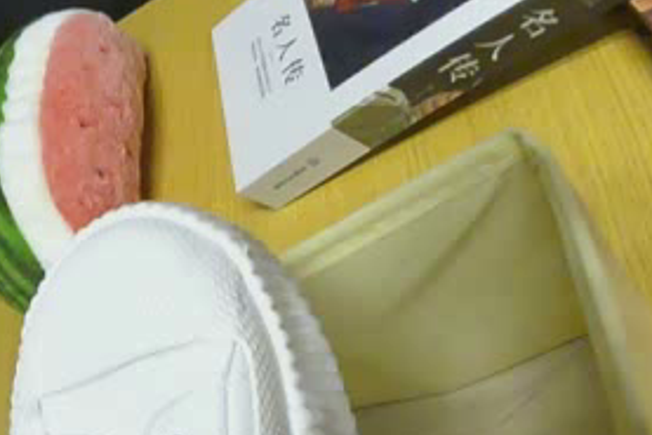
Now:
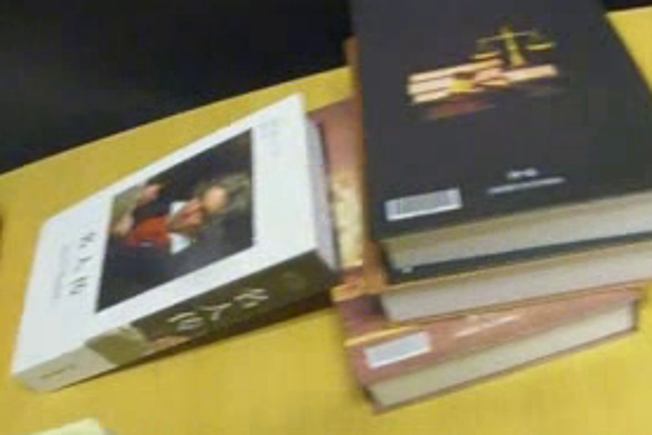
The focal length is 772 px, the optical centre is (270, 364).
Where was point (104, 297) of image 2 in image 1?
[336, 71]
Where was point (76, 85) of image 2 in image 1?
out of view
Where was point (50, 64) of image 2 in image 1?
out of view
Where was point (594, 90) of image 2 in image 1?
out of view
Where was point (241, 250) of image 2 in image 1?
out of view
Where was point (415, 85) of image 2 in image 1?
out of view
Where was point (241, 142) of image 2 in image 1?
out of view
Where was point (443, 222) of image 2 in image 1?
out of view
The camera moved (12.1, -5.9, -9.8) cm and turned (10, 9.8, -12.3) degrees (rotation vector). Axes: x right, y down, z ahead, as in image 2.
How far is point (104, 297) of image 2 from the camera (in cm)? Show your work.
Match in image 1: (336, 71)
Lens distortion: too large to triangulate
Depth: about 54.0 cm
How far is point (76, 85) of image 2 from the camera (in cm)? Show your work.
Match in image 1: out of view, so can't triangulate
Depth: about 80.1 cm
